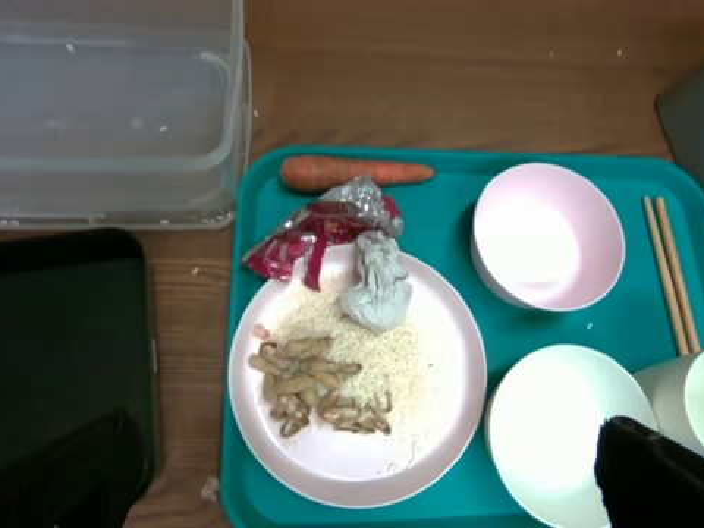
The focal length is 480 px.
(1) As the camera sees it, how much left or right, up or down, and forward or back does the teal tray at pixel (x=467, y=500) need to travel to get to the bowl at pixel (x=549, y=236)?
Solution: Right: 8.1 cm; up: 19.5 cm; forward: 6.0 cm.
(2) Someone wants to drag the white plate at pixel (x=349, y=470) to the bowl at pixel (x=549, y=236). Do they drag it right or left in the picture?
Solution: Right.
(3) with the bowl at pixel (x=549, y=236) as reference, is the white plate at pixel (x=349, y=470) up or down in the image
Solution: Down.
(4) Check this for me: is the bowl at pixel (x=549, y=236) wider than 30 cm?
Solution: No.
